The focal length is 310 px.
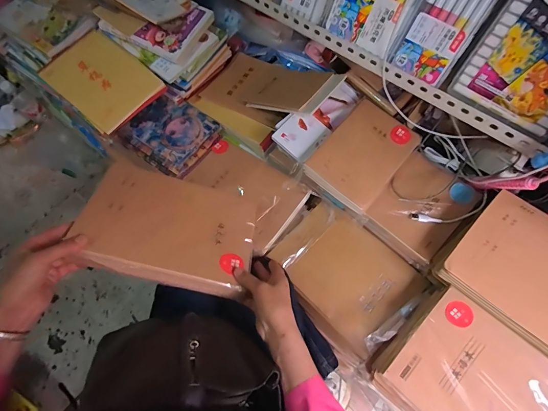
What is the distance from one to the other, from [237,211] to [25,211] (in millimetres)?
869

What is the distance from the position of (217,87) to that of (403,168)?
19.94 inches

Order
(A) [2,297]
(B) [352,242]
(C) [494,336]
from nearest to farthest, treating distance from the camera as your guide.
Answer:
(A) [2,297], (C) [494,336], (B) [352,242]

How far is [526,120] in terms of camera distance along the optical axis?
47.9 cm

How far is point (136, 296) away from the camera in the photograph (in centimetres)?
90.3

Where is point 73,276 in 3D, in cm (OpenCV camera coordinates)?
(-58.3, 20.6, 90.9)

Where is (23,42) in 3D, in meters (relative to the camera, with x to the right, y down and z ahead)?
(-0.661, -0.430, 0.826)

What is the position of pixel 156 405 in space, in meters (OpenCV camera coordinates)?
(-0.126, 0.214, 0.336)

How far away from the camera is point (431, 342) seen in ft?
1.613

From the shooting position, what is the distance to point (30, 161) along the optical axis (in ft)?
3.476

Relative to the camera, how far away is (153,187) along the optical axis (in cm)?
53.7

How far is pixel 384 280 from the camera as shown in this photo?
59.2cm

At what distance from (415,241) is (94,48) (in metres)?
0.863

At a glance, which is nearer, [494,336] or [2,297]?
[2,297]

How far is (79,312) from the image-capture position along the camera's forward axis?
2.964ft

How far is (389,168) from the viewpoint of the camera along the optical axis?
612 millimetres

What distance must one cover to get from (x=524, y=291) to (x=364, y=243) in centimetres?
25.7

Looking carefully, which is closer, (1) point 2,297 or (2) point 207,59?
(1) point 2,297

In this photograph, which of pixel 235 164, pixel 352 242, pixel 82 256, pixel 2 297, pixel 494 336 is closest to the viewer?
pixel 2 297

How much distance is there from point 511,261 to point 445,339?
0.165m

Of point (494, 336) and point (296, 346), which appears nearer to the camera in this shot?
point (296, 346)

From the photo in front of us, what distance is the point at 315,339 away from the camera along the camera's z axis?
0.620m

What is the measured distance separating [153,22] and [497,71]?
684 millimetres
